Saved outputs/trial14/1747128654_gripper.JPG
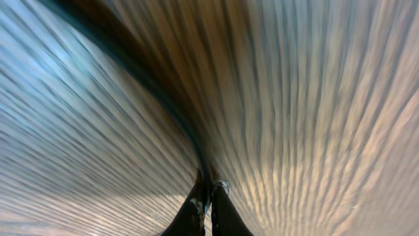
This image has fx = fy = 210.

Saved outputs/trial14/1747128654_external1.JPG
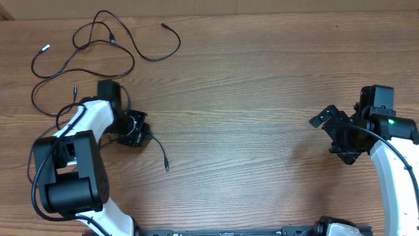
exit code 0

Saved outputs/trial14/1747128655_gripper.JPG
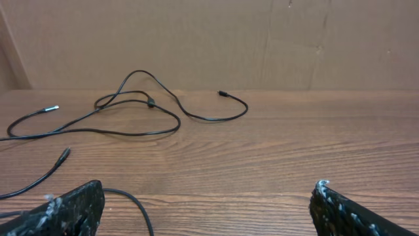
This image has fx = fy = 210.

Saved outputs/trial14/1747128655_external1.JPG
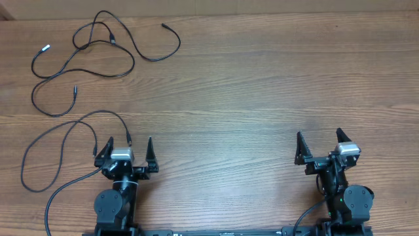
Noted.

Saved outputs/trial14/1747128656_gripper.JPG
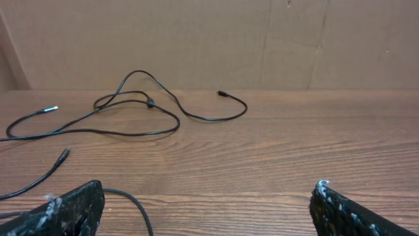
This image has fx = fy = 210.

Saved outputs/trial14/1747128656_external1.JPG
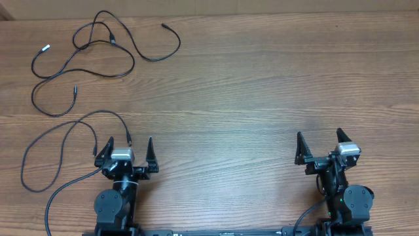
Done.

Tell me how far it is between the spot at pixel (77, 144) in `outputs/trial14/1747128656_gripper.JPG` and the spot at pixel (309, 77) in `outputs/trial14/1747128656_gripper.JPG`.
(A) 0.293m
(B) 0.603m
(B)
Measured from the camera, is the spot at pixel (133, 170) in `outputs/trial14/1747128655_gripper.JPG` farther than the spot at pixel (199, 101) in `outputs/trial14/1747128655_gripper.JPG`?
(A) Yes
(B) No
(B)
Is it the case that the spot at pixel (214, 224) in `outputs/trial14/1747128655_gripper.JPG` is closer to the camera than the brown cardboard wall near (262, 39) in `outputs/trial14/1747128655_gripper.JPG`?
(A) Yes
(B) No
(A)
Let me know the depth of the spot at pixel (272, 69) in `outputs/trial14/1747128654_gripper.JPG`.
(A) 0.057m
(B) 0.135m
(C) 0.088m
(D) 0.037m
(A)
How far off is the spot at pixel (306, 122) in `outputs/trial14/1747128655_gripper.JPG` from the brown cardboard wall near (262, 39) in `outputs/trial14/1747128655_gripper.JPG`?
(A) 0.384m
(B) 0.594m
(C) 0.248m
(C)
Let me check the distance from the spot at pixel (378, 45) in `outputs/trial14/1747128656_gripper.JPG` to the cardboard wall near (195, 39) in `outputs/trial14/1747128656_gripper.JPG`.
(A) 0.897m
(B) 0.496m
(B)
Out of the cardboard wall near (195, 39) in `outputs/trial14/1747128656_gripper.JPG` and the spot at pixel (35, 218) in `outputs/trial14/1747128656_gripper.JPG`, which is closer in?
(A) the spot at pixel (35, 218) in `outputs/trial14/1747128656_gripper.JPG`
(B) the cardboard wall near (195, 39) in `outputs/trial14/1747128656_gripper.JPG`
(A)
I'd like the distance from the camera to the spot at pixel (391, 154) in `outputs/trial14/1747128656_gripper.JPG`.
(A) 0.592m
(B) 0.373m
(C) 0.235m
(B)
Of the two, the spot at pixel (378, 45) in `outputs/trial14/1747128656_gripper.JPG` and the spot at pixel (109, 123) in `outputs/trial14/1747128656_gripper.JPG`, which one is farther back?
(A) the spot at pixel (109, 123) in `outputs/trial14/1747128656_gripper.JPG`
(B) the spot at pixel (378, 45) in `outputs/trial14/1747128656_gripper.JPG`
(B)
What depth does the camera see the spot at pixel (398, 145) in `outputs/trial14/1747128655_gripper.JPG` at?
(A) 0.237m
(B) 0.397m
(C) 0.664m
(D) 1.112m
(B)
